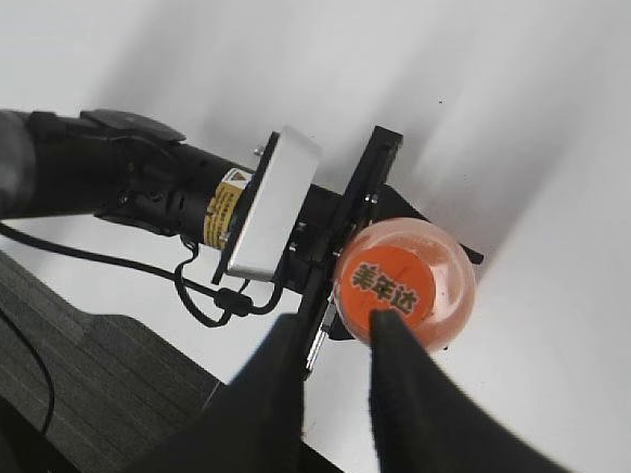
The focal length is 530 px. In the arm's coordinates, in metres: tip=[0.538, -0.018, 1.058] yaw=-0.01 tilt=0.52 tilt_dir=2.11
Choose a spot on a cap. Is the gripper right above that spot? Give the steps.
Cap: at (390, 285)
Where the gripper would land: (380, 321)
Error right in the image ≈ 0.003 m
Error up in the image ≈ 0.011 m
Image right, in the arm's axes = (cos(yaw), sin(yaw)) = (cos(-0.01), sin(-0.01)) = (1.000, -0.010)
Image up, in the arm's axes = (-sin(yaw), cos(yaw)) = (0.010, 1.000)
Move = error right * image right + error up * image up = 0.003 * (1.000, -0.010) + 0.011 * (0.010, 1.000) = (0.003, 0.011) m
New position = tip + move = (0.538, -0.018) + (0.003, 0.011) = (0.541, -0.007) m
Distance to move = sqrt(0.003^2 + 0.011^2) = 0.011 m
Lined up (within 0.02 m)? 0.011 < 0.02, so yes
